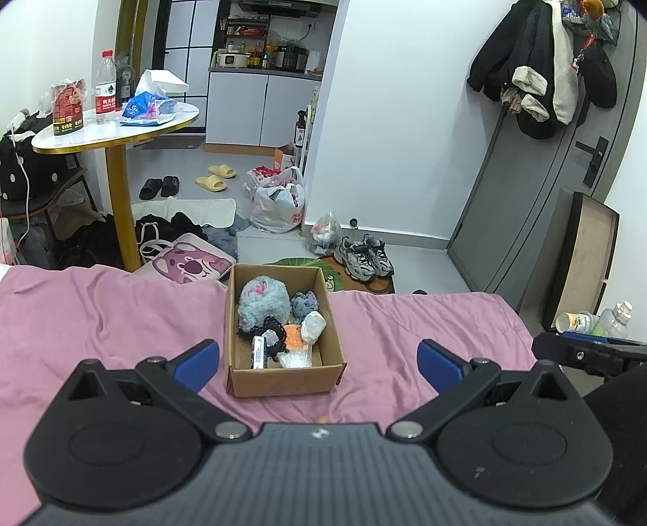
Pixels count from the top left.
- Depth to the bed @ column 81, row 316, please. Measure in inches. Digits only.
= 17.3
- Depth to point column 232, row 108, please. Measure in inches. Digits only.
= 84.5
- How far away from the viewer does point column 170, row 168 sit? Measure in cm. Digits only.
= 201.7
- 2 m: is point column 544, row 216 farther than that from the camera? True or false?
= false
